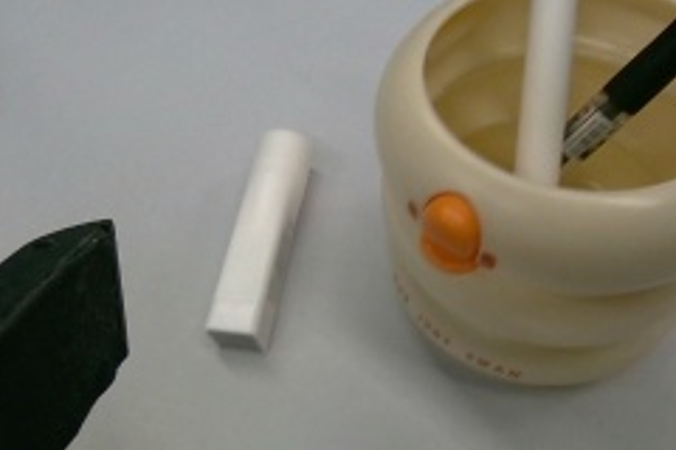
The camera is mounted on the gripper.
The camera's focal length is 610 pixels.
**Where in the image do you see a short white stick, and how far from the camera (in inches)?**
x=260, y=237, 9.1 in

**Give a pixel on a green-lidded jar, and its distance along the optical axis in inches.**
no green-lidded jar in this image

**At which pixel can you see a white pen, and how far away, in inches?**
x=556, y=18, 6.2 in

